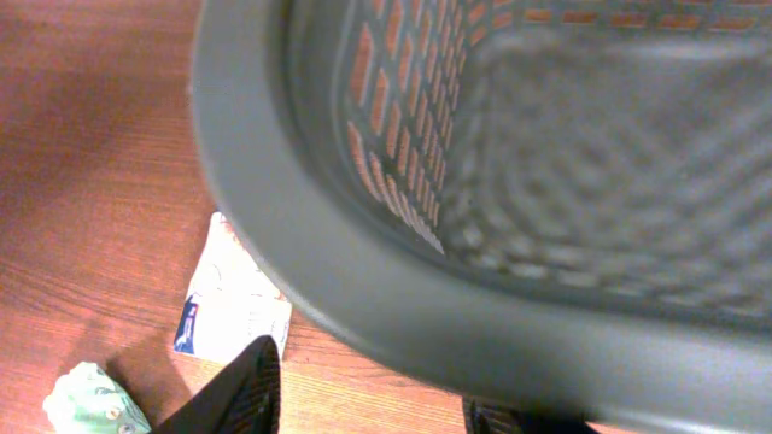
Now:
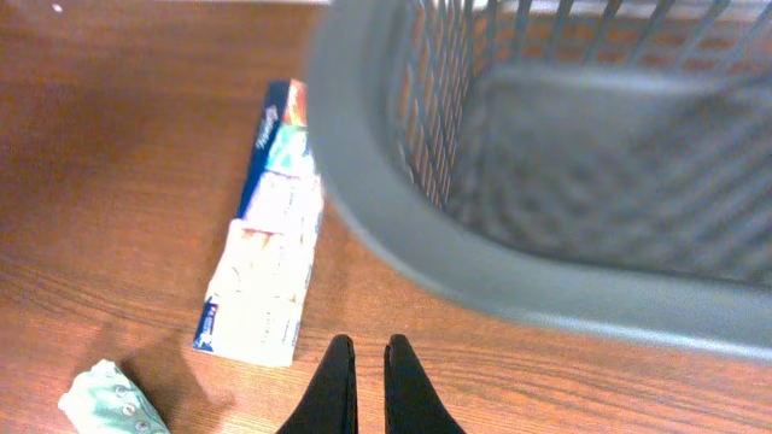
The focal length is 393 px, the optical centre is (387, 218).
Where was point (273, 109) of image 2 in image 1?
hidden
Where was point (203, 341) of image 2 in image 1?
[183, 344]
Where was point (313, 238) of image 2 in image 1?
hidden
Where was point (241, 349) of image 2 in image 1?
[223, 350]
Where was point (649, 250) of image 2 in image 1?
[669, 237]
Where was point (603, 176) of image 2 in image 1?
[618, 155]
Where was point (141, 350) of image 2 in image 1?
[127, 349]
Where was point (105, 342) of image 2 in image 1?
[91, 341]
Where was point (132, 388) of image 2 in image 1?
[116, 390]
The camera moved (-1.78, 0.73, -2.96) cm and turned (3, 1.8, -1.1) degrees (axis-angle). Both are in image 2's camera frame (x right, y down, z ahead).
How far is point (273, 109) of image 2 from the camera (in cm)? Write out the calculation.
Same point in image 1: hidden, so can't triangulate
Estimated depth ≈ 38.0 cm
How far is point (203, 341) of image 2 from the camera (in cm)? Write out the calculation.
Same point in image 1: (183, 344)
Lens distortion: small
Corrected for the turn = (183, 344) rotated by (-3, -1.8, 1.1) degrees = (160, 365)
Shift in x = 160 - 203 = -43 px
Pixels from centre = 160 - 387 = -227 px
Depth = (focal length · move right - pixels from centre · move ahead) / shift = (393 · (-1.78) - (-227) · (-2.96)) / (-43) = (-699.54 - 671.92) / (-43) = -1371.46 / (-43) = 31.9 cm
